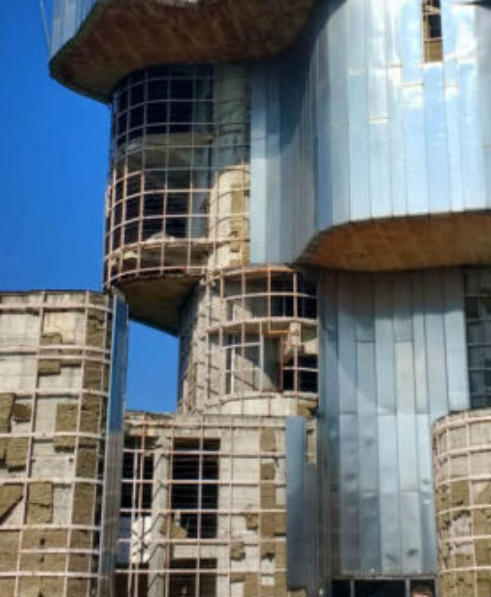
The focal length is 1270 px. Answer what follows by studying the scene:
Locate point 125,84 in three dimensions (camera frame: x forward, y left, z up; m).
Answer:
(64.18, 6.12, 10.91)

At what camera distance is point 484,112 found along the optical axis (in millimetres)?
50928

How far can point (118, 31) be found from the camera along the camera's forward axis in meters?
59.1

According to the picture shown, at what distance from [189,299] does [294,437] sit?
1538 cm

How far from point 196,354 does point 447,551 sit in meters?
17.6

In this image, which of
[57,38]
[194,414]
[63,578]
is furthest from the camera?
[57,38]

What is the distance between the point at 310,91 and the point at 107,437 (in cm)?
2188

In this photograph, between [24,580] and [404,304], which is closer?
[24,580]

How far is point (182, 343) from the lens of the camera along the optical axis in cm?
6530

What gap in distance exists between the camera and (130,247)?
200 feet

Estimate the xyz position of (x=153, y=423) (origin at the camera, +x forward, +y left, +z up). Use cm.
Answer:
(4913, 346, -473)

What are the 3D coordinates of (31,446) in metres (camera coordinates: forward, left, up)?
(40.20, 6.61, -4.55)

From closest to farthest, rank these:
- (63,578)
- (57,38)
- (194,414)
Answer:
(63,578) → (194,414) → (57,38)

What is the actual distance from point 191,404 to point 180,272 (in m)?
6.22

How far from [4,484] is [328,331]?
69.8 feet

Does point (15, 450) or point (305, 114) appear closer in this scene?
point (15, 450)

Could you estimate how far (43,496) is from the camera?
3990cm

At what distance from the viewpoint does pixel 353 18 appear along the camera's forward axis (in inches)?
2136

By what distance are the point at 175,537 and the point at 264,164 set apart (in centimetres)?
1983

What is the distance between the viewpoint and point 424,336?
186 ft

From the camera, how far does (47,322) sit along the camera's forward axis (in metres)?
41.4

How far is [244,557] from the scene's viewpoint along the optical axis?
4900 centimetres
